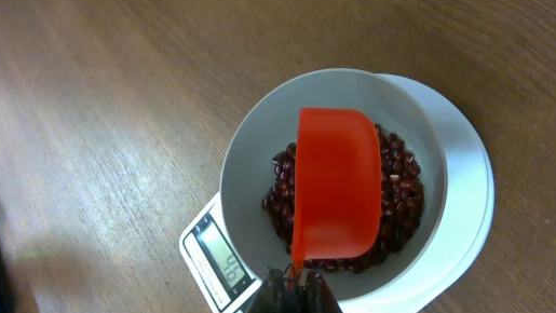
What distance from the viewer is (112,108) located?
15.87 inches

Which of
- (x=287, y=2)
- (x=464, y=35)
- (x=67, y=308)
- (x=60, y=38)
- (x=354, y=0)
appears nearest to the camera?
(x=464, y=35)

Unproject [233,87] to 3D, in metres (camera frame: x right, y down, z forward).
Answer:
(-0.041, -0.064, 0.331)

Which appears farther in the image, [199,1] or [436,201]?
[199,1]

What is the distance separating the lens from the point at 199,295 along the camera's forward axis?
29.3 cm

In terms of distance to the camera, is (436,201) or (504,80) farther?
(504,80)

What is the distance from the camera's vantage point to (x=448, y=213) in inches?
7.39

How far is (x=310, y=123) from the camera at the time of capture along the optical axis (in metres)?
0.111

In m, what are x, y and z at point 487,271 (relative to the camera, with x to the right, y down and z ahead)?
(0.128, 0.070, 0.204)

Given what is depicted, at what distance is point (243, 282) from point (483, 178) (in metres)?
0.174

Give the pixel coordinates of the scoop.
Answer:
(336, 198)

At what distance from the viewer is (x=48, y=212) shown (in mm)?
411

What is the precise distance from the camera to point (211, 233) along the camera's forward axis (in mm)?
279

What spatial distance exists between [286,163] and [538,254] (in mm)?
160

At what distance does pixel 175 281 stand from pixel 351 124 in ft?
0.835

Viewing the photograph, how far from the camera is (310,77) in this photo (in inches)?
7.62

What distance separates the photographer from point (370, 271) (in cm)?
17.8

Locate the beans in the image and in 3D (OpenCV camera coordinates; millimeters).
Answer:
(403, 184), at (69, 15, 189)

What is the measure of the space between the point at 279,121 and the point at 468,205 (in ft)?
0.386
